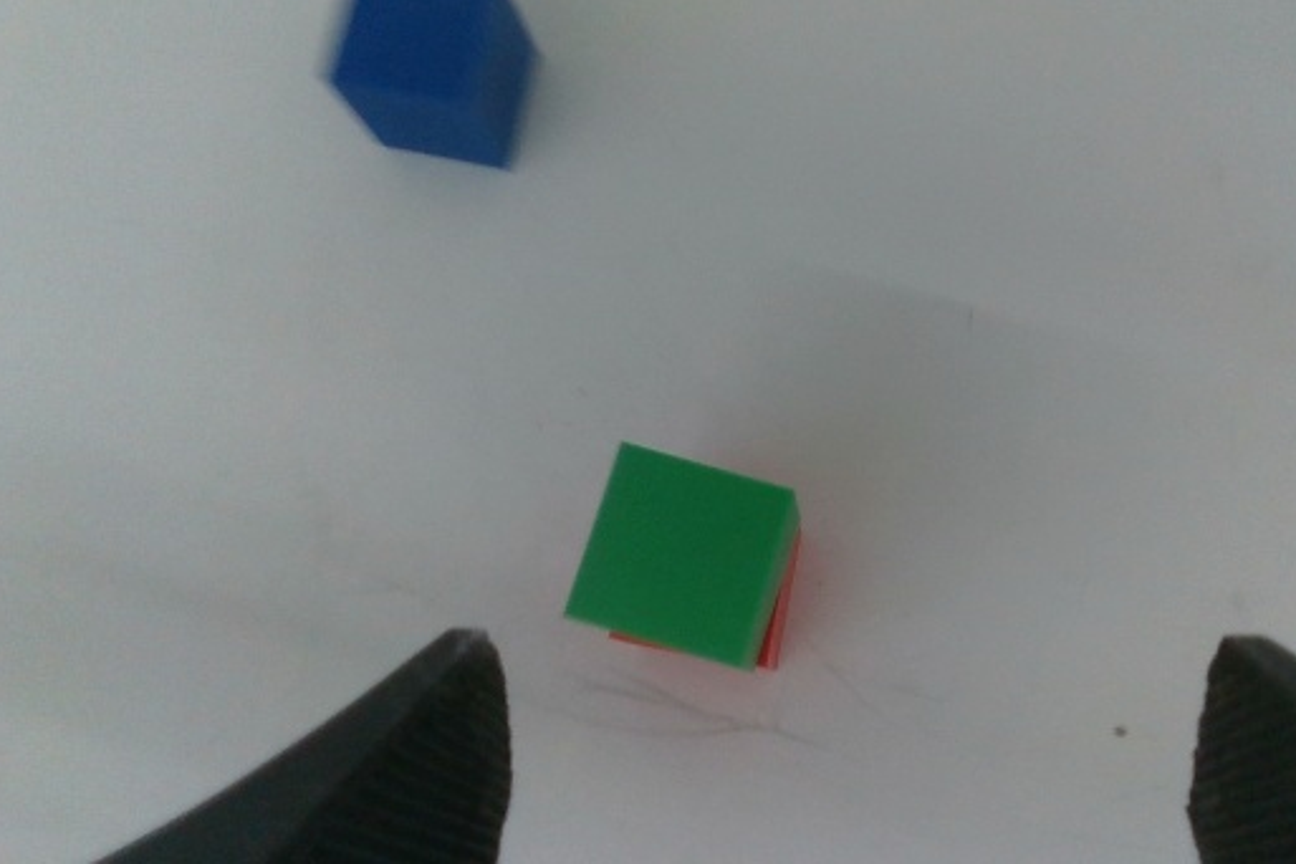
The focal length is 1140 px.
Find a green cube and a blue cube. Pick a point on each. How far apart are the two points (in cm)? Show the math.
Green cube: at (696, 531), depth ≈ 30.6 cm
Blue cube: at (435, 51), depth ≈ 40.3 cm
Difference across the image ≈ 18.7 cm
Depth difference = 40.3 − 30.6 = 9.7 cm
Distance = √(difference across the image² + depth difference²) = √(18.7² + 9.7²) = 21.1 cm
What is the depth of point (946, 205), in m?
0.441
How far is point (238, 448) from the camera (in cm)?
42.9
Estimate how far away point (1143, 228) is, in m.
0.436
